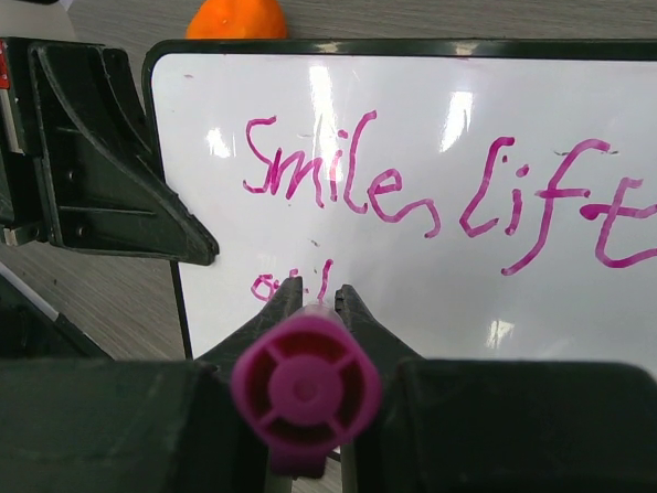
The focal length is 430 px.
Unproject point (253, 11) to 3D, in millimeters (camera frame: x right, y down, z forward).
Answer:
(-57, -178, 323)

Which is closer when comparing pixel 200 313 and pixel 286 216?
pixel 286 216

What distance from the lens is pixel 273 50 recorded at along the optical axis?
165 mm

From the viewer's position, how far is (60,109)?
20.1cm

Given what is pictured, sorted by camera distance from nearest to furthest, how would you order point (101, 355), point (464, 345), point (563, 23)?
1. point (464, 345)
2. point (563, 23)
3. point (101, 355)

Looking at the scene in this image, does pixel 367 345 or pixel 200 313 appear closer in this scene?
pixel 367 345

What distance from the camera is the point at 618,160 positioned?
127 mm

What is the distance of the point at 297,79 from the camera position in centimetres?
16.5

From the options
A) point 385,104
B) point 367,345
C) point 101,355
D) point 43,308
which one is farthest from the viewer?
point 43,308

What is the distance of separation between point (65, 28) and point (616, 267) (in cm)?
27.0

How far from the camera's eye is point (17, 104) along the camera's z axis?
190 mm

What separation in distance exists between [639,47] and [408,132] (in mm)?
69

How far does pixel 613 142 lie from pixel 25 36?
0.248 metres

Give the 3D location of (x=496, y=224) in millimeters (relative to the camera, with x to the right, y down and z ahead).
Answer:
(59, -8, 151)

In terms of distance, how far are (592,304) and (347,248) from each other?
0.091 m

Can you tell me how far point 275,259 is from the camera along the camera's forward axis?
0.204 m

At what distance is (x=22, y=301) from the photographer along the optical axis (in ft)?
1.357

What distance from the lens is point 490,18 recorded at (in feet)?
0.983

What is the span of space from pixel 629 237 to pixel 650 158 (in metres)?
0.025

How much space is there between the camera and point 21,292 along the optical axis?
42.8 centimetres

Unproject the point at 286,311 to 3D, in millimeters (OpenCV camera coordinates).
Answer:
(-11, 17, 114)

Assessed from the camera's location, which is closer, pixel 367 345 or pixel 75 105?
pixel 367 345

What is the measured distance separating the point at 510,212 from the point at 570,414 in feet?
0.412
